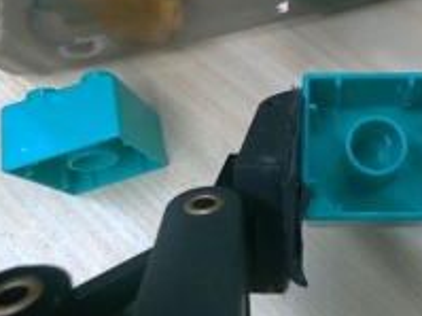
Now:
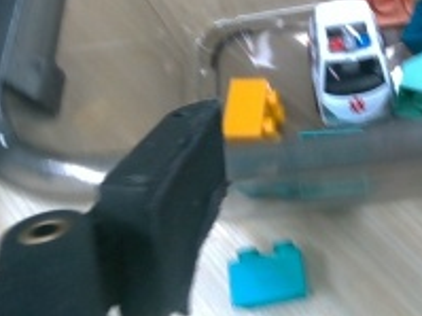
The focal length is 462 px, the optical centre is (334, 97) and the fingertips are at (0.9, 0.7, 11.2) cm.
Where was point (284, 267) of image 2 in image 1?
[88, 102]
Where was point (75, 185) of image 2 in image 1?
out of view
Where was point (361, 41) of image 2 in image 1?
out of view
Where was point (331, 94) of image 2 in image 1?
out of view
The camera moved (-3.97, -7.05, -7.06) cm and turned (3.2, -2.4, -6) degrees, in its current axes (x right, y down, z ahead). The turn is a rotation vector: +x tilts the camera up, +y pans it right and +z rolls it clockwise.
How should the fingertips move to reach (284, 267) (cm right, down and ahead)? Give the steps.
Match in image 1: (88, 102)
Lens distortion: small
Without the rotation = (88, 102) rotated by (-3.2, 2.4, 6) degrees = (112, 103)
Shift in x = 112 - 284 = -172 px
Pixels from centre = 112 - 334 = -222 px
Depth = (focal length · move right - pixels from centre · move ahead) / shift = (462 · (-3.97) - (-222) · (-7.06)) / (-172) = (-1834.14 - 1567.32) / (-172) = -3401.46 / (-172) = 19.8 cm
Right of the camera = (x - centre x) · depth / focal length = (284 - 334) · 19.8 / 462 = -2.1 cm
Down from the camera = (y - centre y) · depth / focal length = (267 - 97) · 19.8 / 462 = 7.3 cm
From the fingertips = (right, down, depth) - fingertips = (-2.1, 7.3, 19.8) - (0.9, 0.7, 11.2) = (-3.0, 6.6, 8.6) cm
Would closing now pinch that exact spot? no
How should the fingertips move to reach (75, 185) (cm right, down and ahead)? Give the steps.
Match in image 1: out of view, so can't triangulate
Estimated depth ≈ 11.7 cm
Right of the camera = (x - centre x) · depth / focal length = (75 - 334) · 11.7 / 462 = -6.6 cm
Down from the camera = (y - centre y) · depth / focal length = (185 - 97) · 11.7 / 462 = 2.2 cm
From the fingertips = (right, down, depth) - fingertips = (-6.6, 2.2, 11.7) - (0.9, 0.7, 11.2) = (-7.5, 1.5, 0.5) cm
Would closing now pinch that exact spot? no
